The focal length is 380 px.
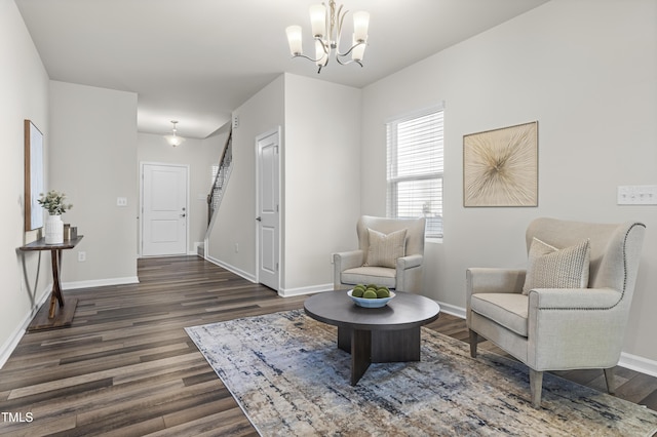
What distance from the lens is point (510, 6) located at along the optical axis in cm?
301

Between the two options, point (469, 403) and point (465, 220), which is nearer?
point (469, 403)

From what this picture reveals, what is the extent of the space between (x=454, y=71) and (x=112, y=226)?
4.64 metres

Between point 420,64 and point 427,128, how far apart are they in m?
0.71

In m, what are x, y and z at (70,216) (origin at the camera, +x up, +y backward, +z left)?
(0.02, -4.88, 3.32)

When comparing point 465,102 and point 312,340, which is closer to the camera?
point 312,340

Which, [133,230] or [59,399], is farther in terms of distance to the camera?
[133,230]

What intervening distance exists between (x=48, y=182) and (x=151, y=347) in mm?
3083

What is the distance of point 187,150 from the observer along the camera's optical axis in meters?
8.49

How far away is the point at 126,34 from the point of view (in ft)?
11.4

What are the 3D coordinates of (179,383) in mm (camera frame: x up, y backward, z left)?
(-986, -2268, 894)

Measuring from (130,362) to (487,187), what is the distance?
317 cm

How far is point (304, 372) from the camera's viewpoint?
2402 millimetres

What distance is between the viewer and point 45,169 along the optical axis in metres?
4.39

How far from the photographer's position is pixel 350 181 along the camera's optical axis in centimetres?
496

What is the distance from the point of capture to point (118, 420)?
187 centimetres

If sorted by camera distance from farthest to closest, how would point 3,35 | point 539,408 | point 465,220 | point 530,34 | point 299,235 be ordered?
point 299,235 > point 465,220 > point 530,34 > point 3,35 > point 539,408

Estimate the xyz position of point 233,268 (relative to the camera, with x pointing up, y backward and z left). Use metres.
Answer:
(-0.81, -6.19, 1.55)

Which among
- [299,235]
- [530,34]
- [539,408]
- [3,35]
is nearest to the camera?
[539,408]

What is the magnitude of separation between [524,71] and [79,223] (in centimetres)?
533

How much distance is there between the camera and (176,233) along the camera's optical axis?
840cm

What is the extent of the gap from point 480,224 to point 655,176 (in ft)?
4.37

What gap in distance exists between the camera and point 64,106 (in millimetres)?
4805
